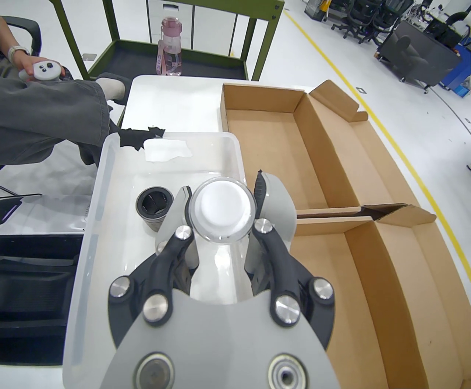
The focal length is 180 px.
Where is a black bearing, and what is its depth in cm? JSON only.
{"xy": [155, 207], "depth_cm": 29.0}
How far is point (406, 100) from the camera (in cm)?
212.2
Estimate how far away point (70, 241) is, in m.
0.48
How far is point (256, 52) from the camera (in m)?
1.93
